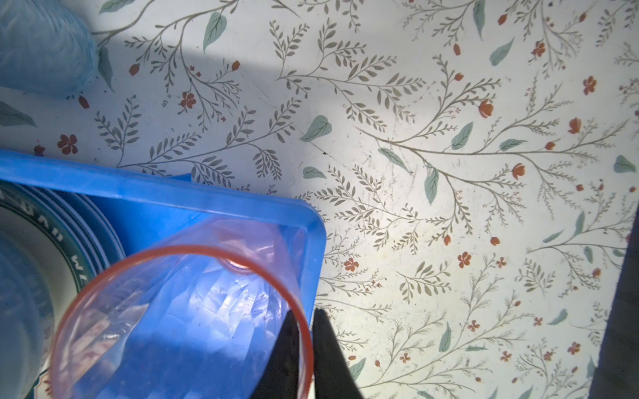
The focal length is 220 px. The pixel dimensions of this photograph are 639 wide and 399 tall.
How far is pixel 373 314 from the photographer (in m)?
0.245

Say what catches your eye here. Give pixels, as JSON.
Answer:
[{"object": "pink tumbler", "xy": [180, 328]}]

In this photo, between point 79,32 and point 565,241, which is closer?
point 79,32

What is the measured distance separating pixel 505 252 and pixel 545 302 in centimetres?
8.5

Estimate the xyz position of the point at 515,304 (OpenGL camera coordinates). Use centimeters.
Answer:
(24.3, -12.1, -26.1)

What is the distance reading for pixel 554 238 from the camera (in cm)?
25.4

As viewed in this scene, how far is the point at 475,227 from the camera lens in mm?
243

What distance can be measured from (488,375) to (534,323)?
8.1 centimetres

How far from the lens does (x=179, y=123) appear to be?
200 millimetres

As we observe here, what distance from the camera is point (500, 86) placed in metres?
0.224

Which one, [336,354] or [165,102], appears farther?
[165,102]

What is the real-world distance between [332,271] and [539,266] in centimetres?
24.3

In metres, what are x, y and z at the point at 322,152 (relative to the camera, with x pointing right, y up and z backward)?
(0.014, 0.037, -0.216)

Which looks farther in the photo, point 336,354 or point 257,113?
point 257,113

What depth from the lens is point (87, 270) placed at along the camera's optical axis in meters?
0.165

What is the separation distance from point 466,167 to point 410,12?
15.1cm

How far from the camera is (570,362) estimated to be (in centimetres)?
28.0

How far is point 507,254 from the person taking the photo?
0.251m
